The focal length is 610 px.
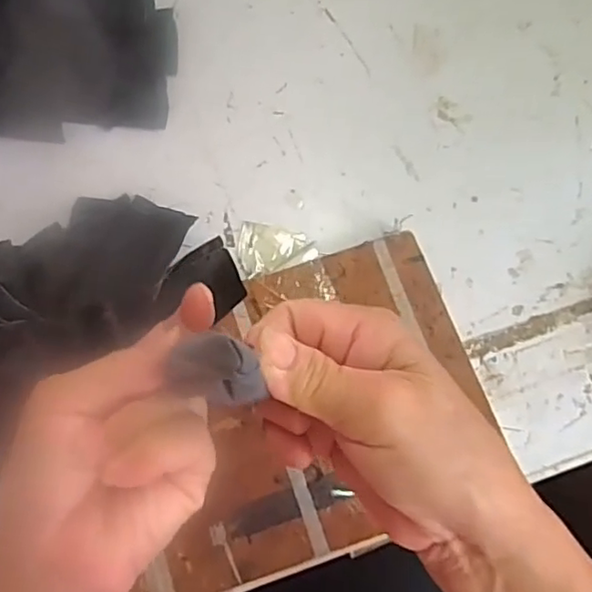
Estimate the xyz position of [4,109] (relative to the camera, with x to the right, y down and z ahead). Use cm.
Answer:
(-22.7, -14.5, 43.6)

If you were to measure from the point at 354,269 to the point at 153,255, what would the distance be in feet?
0.463

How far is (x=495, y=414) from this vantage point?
1.443 feet

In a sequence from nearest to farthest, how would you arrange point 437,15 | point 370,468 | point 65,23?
1. point 370,468
2. point 65,23
3. point 437,15

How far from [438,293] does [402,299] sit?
0.026m

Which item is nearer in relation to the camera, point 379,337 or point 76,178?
point 379,337

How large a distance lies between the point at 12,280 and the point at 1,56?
7.34 inches

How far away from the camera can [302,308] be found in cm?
24.4

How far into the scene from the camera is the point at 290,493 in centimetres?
40.4

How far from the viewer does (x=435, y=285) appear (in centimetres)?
44.4

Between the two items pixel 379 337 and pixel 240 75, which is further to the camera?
pixel 240 75

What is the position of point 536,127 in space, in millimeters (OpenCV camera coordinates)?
(182, -133, 496)

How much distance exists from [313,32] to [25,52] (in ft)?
0.764

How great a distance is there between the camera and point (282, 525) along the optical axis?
1.317 ft

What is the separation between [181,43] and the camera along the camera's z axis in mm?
468

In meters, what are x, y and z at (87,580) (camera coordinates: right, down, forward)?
(-0.071, 0.094, 0.205)

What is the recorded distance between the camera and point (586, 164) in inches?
19.44

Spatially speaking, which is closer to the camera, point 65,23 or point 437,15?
point 65,23

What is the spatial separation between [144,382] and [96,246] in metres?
0.224

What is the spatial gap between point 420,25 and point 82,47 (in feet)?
0.898

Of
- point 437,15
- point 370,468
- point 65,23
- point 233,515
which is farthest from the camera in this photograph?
point 437,15

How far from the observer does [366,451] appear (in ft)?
0.713

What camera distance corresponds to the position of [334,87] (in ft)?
1.575
